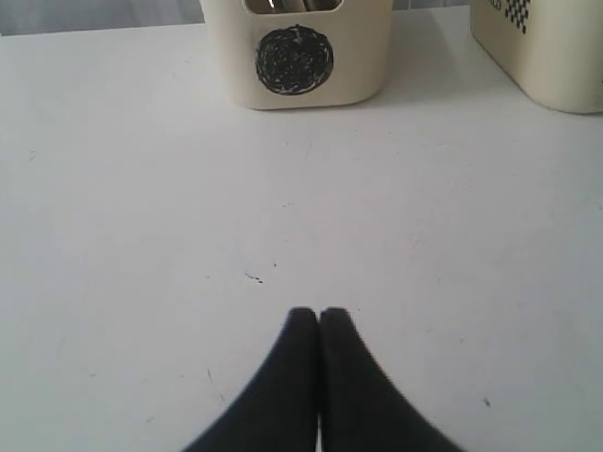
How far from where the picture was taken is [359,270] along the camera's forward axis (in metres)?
0.332

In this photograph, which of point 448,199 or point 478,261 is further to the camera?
point 448,199

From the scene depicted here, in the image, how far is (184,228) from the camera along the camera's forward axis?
14.79 inches

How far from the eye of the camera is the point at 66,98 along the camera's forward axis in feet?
1.793

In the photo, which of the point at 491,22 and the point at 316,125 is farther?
the point at 491,22

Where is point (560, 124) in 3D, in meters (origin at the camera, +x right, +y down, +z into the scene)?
(0.216, -0.085, 0.439)

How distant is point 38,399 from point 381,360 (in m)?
0.177

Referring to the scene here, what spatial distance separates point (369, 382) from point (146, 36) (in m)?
0.661

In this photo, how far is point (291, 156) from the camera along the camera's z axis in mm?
436

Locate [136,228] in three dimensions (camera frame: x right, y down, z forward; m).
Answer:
(-0.117, 0.001, 0.380)

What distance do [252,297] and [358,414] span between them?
24.8cm

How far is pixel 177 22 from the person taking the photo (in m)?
0.741

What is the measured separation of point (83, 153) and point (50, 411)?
253 millimetres

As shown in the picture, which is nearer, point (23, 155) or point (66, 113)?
point (23, 155)

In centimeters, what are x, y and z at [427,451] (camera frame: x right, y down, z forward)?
(1.6, 2.8, 6.8)

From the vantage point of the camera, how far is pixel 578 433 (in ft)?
0.804

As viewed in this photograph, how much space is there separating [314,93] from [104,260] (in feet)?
0.758

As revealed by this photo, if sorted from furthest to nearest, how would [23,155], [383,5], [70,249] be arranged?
[23,155] → [383,5] → [70,249]

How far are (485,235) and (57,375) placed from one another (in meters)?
0.266

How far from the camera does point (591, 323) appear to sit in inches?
11.42

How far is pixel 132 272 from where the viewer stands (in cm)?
34.6

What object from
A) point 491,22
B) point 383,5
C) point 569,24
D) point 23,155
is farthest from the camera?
point 491,22

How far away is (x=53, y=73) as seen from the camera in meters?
0.595
